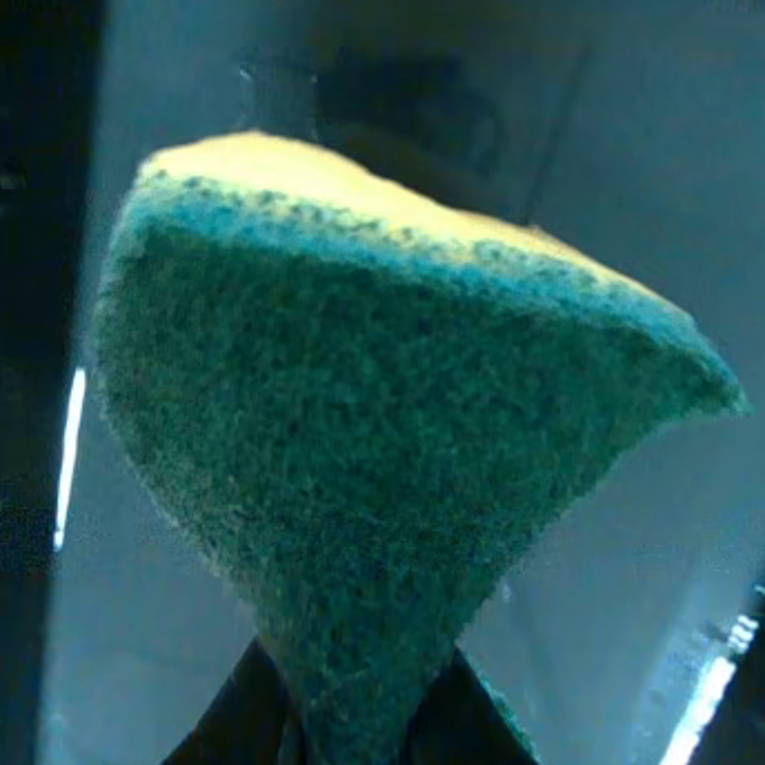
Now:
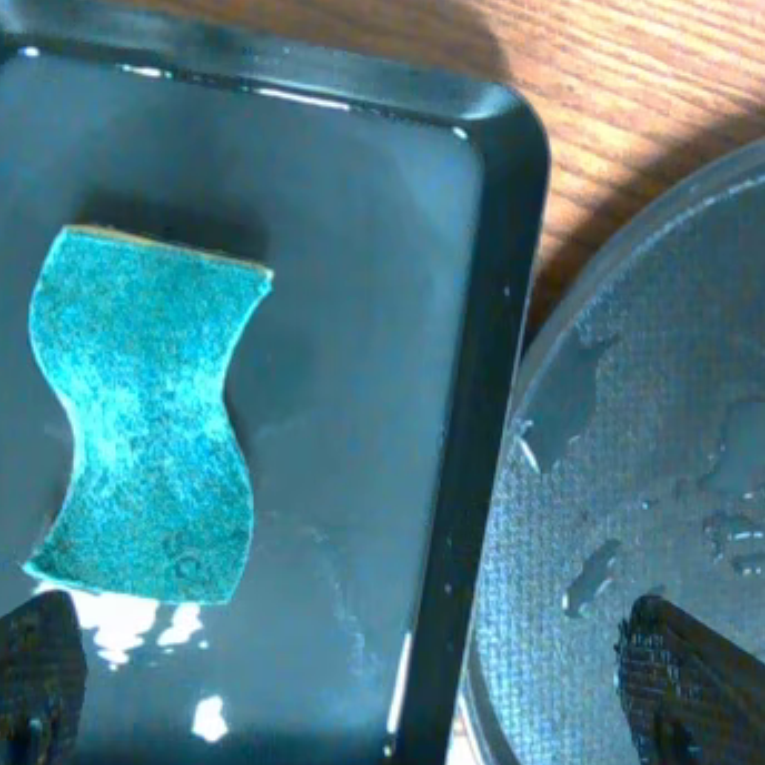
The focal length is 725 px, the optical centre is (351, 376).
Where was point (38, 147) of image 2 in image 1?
[201, 27]
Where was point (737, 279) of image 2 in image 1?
out of view
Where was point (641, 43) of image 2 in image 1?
out of view
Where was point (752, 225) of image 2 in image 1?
out of view
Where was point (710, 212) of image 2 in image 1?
out of view
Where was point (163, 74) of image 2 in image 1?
out of view
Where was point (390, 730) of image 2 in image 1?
out of view
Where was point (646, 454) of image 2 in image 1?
out of view
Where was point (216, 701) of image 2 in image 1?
out of view
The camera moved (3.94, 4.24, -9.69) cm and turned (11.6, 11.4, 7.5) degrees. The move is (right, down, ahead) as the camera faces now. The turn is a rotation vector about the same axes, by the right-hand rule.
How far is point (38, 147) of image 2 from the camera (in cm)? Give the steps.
In image 1: (201, 27)
Lens distortion: small
Corrected for the turn = (201, 27) rotated by (-11.6, -11.4, -7.5) degrees = (23, 208)
Shift in y = 208 - 147 = 61 px
Pixels from centre = 208 - 376 = -168 px
Depth = (focal length × move down - pixels from centre × move ahead) / shift = (725 × 4.24 - (-168) × (-9.69)) / 61 = (3074 - 1627.92) / 61 = 1446.08 / 61 = 23.7 cm
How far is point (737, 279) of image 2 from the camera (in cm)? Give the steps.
In image 1: out of view, so can't triangulate
Depth by eye ≈ 29.0 cm
